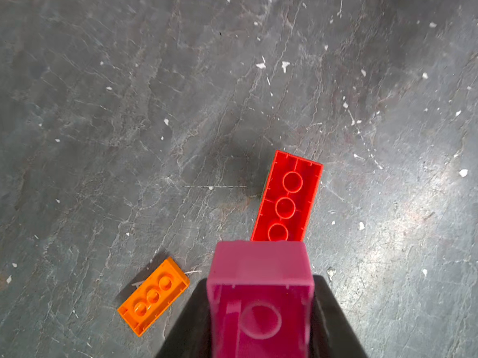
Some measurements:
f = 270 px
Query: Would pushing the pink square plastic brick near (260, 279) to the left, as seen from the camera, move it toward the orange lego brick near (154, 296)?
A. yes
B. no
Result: A
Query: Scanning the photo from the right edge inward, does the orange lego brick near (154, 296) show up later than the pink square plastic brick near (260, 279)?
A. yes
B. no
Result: A
